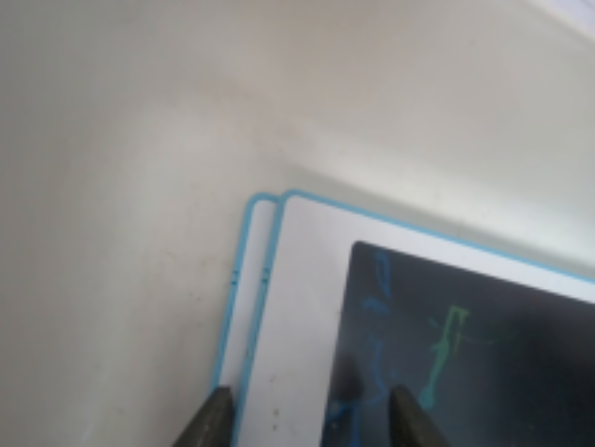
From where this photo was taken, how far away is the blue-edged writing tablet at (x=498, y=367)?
11.6 cm
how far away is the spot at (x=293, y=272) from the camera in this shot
10.2 cm
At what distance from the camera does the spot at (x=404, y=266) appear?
11.3 cm
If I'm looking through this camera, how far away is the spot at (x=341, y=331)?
10.3 cm
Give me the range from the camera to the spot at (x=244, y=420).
9.2 cm
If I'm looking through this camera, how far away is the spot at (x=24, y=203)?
9.8 cm
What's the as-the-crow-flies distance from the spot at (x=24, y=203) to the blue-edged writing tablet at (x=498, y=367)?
17.2 cm
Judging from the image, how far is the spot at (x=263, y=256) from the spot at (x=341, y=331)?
3.6 cm
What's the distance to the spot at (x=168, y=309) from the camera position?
10.5 cm
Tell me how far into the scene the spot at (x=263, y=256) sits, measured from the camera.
10.7 cm
